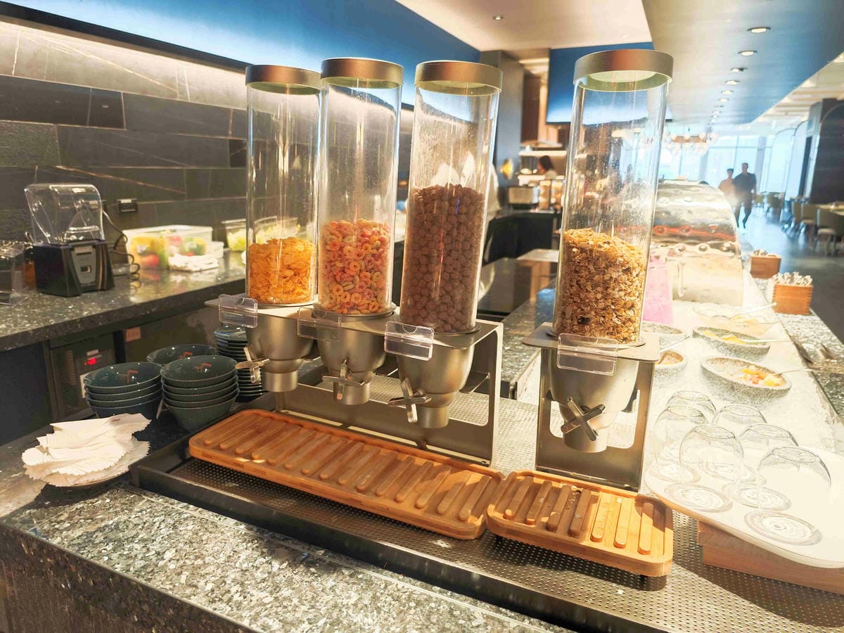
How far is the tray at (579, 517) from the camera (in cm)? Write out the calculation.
Edges: (491, 499), (673, 549)
Real size ≈ 26.7 cm
Size in the image = sqrt((673 - 491)^2 + (549 - 499)^2) = 189 px
Focal length ≈ 560 px
Distance = focal length * real size / size in the image = 560 * 26.7 / 189 = 79.1 cm
